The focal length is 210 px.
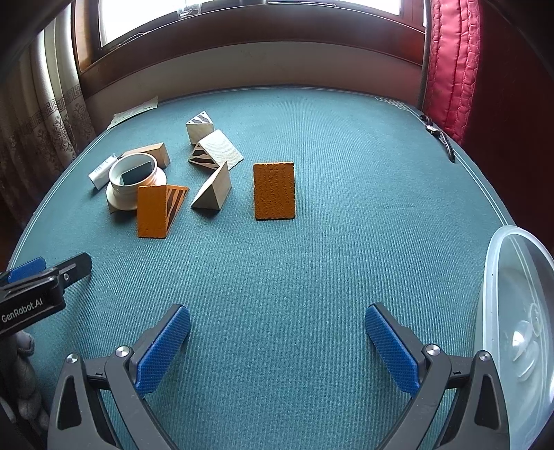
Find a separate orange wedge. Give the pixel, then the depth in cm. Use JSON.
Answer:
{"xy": [274, 191], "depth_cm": 15.0}

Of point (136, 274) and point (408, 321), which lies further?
point (136, 274)

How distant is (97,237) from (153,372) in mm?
158

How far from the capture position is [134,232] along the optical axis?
151 millimetres

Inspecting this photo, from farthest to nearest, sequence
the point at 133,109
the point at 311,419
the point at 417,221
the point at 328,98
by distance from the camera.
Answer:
the point at 133,109
the point at 328,98
the point at 417,221
the point at 311,419

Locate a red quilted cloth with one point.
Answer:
(450, 66)

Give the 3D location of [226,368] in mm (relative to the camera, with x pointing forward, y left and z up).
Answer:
(96, 27, -66)

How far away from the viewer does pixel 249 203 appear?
0.164 meters

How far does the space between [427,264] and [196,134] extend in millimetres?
269

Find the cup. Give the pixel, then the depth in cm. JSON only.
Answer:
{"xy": [133, 182], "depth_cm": 14.9}

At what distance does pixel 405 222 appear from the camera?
0.150 metres

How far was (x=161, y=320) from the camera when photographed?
3.44 inches

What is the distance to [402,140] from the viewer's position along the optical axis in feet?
0.783

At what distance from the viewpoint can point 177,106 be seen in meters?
0.353

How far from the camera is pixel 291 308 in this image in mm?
115

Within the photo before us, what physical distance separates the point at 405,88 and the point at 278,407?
0.661 meters

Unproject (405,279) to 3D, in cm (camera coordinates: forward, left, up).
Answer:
(12.2, -8.5, -2.4)

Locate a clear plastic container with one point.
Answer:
[519,332]

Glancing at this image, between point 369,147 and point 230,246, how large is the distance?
0.199 m

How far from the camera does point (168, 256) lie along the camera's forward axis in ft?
0.449

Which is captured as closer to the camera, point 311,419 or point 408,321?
point 311,419
